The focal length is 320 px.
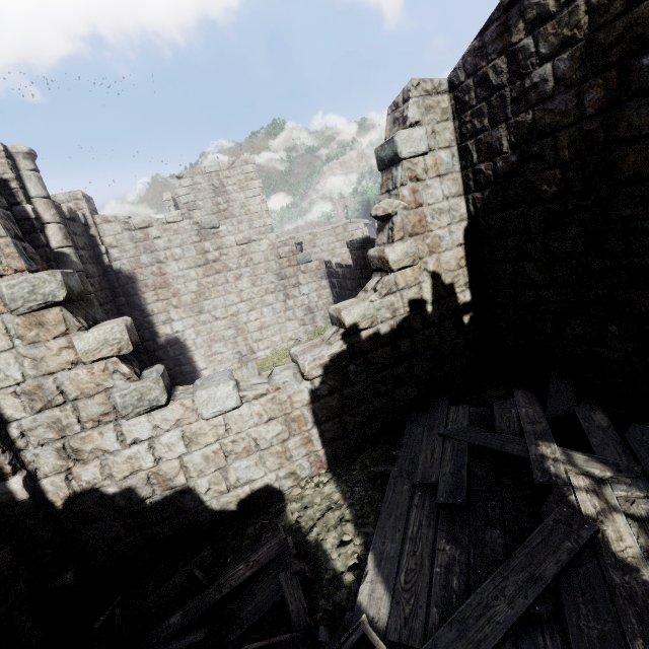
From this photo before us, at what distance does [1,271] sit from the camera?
14.0 feet

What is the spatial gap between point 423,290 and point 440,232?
1216mm

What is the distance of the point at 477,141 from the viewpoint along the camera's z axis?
6.00 m

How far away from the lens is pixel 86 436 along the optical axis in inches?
189

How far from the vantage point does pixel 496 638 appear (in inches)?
114

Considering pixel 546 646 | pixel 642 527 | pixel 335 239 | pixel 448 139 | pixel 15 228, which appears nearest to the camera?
pixel 546 646

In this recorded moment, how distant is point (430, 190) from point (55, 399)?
7178 mm

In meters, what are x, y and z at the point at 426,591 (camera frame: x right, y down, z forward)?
(1.10, 2.90, 3.52)

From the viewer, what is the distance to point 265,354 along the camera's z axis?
15.0 metres

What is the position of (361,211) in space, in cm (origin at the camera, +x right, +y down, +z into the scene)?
(682, -2083, 5978)

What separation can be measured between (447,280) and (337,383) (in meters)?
3.16

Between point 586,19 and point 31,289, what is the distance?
798cm

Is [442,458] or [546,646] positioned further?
[442,458]

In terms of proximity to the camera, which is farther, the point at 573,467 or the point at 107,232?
the point at 107,232

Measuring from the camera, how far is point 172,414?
5.17 metres

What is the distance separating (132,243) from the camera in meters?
12.7

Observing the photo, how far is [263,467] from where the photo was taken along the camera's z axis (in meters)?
5.80

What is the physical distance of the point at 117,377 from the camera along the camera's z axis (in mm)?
4852

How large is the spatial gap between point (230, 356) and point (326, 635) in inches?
467

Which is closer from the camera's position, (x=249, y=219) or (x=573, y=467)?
(x=573, y=467)

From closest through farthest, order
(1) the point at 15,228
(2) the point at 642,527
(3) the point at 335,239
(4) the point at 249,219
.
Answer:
(2) the point at 642,527, (1) the point at 15,228, (4) the point at 249,219, (3) the point at 335,239

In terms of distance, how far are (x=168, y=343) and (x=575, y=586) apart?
45.3ft

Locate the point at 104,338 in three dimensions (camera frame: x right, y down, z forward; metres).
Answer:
(-3.20, 0.20, 4.73)
